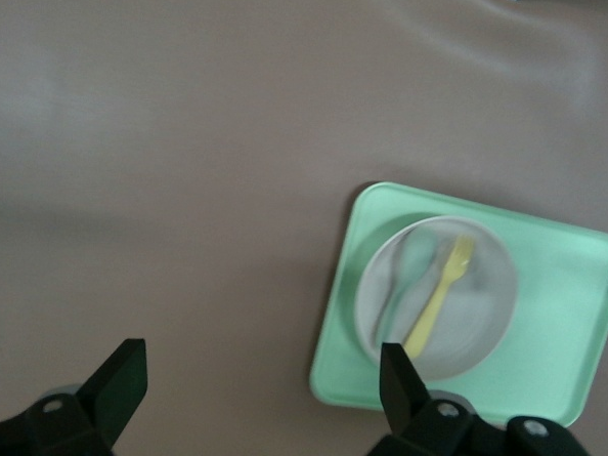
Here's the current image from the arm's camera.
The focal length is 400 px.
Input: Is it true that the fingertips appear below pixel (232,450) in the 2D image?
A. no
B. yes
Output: A
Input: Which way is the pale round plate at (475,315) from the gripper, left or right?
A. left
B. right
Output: B
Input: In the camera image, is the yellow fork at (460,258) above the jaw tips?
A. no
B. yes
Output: B
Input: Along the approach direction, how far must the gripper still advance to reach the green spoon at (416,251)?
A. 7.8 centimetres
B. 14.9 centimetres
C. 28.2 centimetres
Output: C
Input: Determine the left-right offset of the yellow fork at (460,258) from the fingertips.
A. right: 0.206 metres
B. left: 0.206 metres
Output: A
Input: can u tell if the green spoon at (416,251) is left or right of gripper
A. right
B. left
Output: A
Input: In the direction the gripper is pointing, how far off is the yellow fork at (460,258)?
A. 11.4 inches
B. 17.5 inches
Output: A
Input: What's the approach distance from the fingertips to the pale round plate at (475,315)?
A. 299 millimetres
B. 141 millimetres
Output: A
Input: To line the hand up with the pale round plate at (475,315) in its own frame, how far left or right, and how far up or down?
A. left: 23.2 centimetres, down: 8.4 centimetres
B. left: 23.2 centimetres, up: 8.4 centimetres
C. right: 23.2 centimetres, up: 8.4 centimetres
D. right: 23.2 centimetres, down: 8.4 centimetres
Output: D
